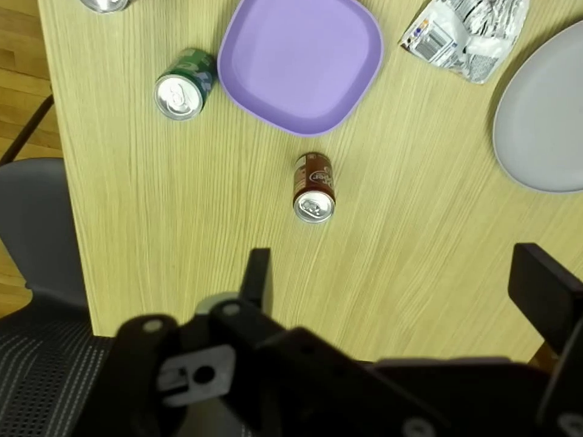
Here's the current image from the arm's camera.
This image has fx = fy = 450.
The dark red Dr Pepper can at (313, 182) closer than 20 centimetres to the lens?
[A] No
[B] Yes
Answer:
A
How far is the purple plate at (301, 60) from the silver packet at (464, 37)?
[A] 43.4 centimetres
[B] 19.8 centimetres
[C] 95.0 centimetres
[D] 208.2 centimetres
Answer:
B
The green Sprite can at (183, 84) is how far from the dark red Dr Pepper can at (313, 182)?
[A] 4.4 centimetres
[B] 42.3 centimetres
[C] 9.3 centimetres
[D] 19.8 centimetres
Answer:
D
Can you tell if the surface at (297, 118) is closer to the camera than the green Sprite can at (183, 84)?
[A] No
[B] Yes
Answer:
A
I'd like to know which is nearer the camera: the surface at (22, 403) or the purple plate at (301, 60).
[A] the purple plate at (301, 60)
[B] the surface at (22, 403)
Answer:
A
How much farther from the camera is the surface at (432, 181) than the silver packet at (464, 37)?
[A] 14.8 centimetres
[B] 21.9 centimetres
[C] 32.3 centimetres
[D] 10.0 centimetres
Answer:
A
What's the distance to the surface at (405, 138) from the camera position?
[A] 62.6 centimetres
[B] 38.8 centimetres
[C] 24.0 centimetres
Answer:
A
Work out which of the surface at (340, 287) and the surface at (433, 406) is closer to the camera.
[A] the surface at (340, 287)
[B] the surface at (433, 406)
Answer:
B
